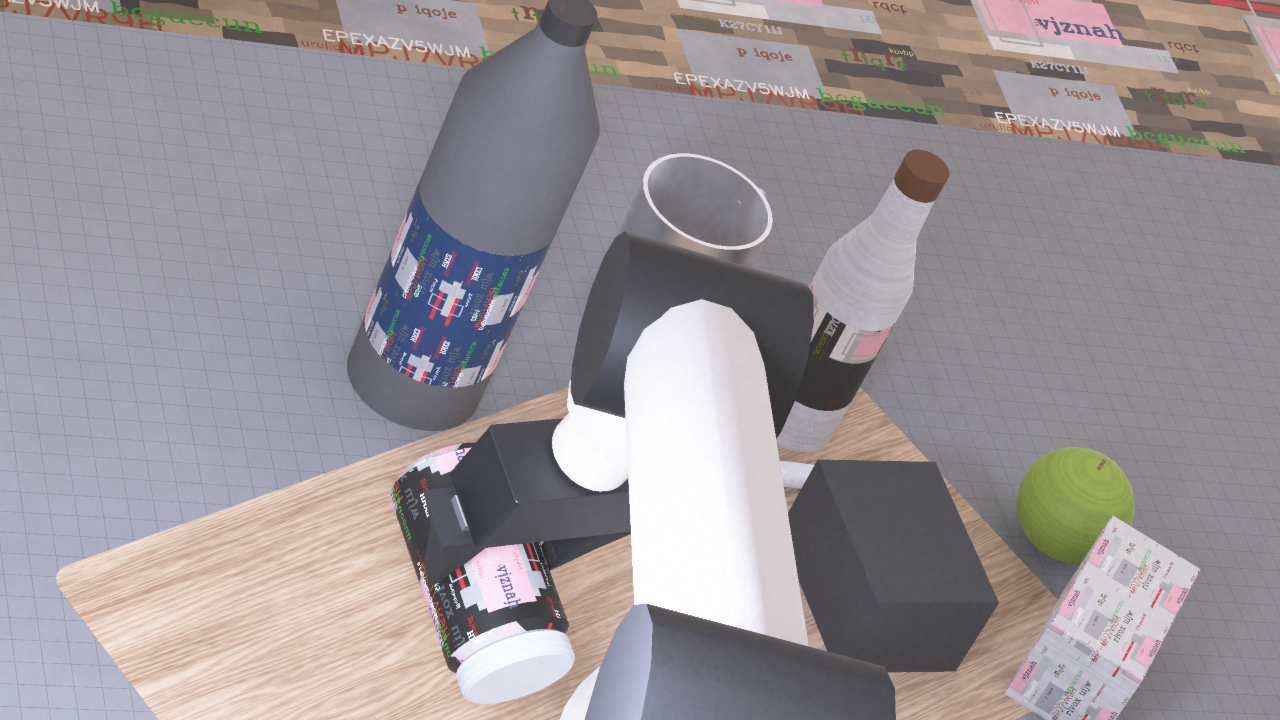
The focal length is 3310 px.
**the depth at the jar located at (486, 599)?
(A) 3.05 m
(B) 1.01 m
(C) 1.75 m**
(C) 1.75 m

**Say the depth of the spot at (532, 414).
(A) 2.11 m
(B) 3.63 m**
(A) 2.11 m

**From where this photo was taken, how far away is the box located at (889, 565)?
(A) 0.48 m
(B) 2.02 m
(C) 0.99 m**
(B) 2.02 m

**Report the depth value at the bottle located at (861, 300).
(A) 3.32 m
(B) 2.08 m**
(B) 2.08 m

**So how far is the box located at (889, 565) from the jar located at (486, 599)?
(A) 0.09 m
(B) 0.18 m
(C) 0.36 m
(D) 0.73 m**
(C) 0.36 m

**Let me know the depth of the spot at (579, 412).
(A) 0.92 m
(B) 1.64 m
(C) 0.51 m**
(B) 1.64 m

